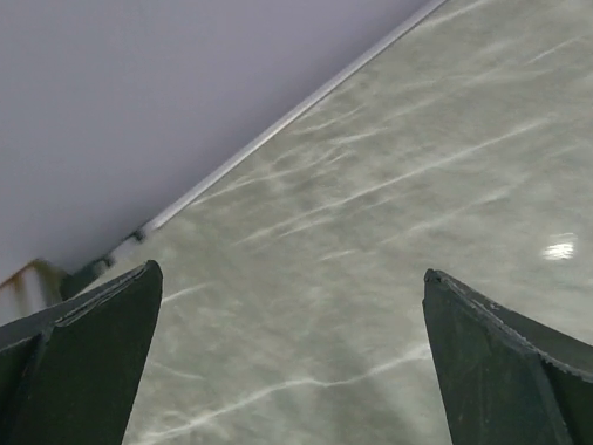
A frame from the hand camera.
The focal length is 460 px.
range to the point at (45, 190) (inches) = 12.6
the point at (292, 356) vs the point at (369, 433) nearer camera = point at (369, 433)
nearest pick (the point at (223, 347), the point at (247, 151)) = point at (223, 347)
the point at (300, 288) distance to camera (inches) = 10.1
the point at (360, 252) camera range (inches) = 10.0
